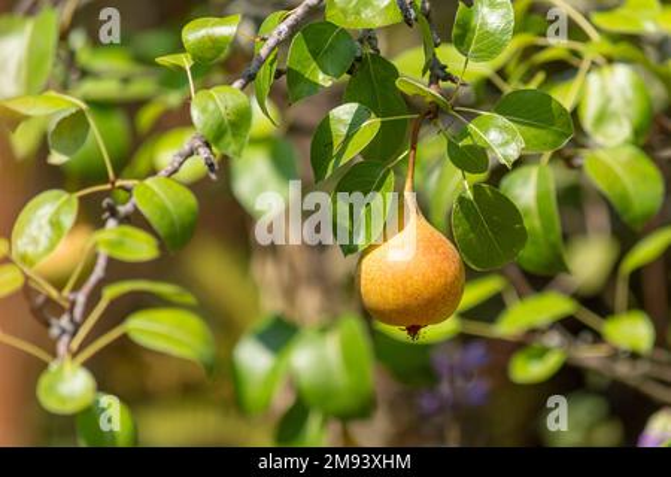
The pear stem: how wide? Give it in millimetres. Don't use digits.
four millimetres
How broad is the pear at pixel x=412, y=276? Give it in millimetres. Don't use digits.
fifty millimetres
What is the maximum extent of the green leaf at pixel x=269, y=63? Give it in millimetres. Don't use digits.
fifty millimetres
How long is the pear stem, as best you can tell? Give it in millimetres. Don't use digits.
thirty-seven millimetres
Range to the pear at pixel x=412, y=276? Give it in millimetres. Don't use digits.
seven hundred seventy-one millimetres
